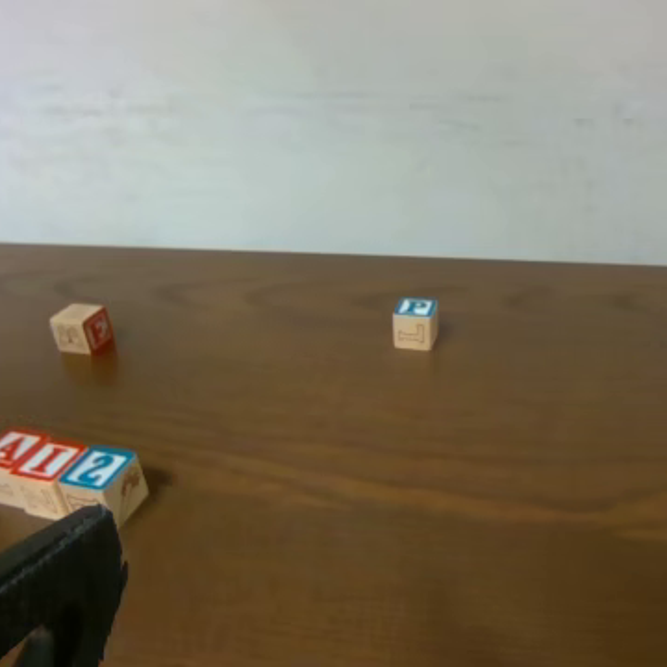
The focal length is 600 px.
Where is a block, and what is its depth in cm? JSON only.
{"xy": [415, 315], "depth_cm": 45.9}
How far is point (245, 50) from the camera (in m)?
0.595
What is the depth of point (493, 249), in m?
0.642
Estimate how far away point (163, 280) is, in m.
0.600
